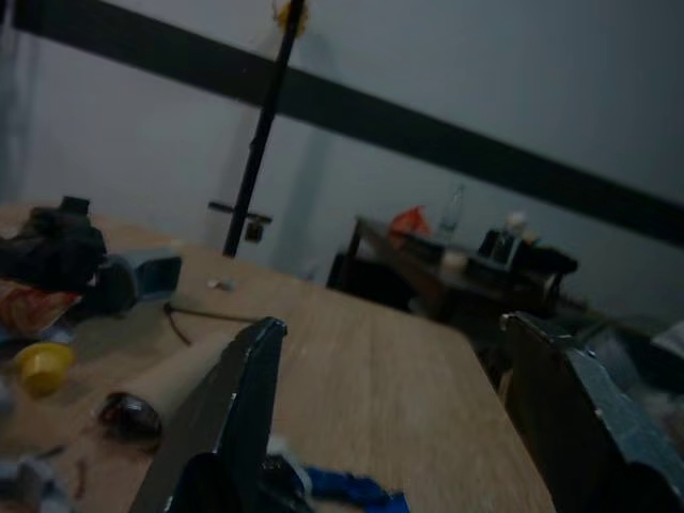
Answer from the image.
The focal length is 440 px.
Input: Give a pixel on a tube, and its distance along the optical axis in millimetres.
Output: (172, 386), 274 millimeters
